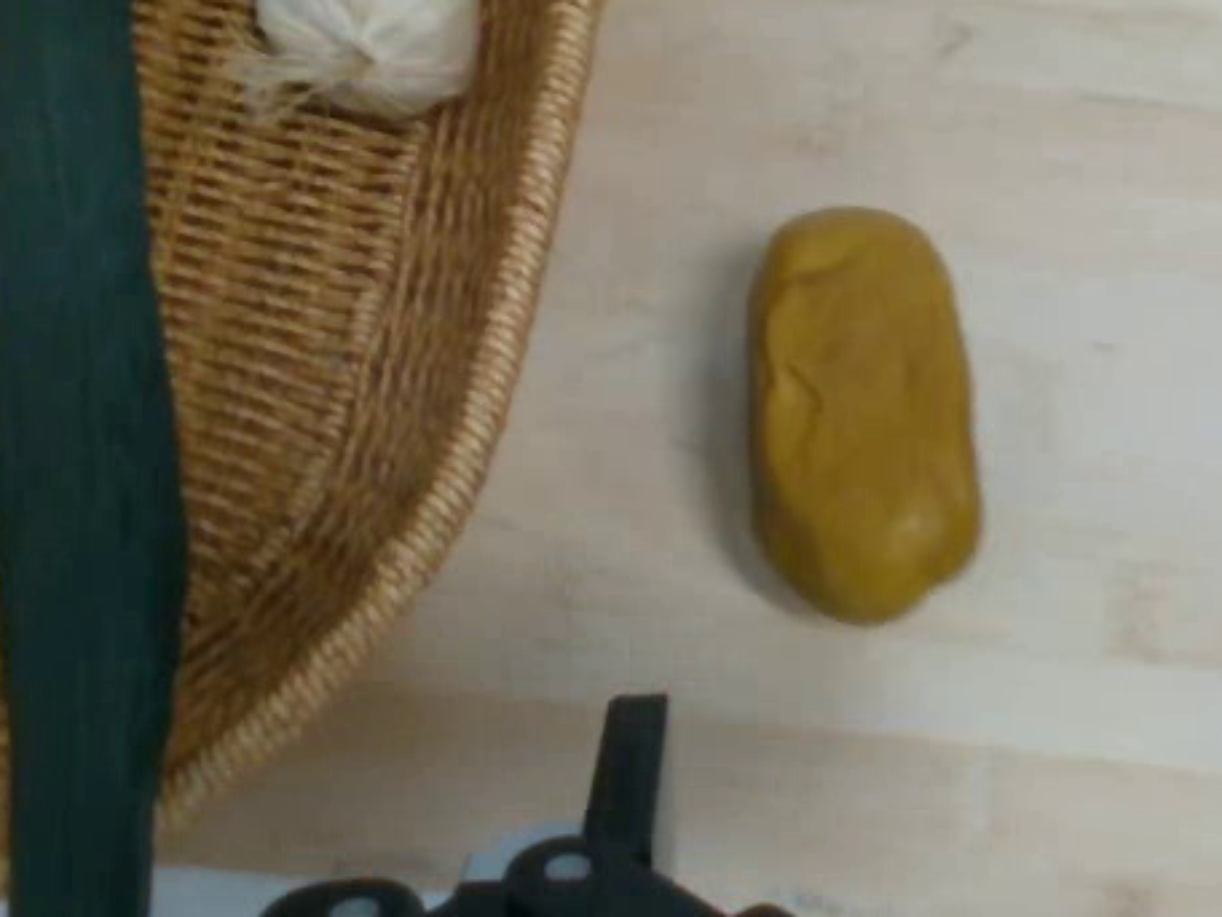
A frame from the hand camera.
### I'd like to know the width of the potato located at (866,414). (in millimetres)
48

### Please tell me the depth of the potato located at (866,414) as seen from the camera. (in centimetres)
34.5

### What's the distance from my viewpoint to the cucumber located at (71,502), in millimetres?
306

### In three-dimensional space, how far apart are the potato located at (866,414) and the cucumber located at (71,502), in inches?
6.2

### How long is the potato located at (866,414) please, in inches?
3.6

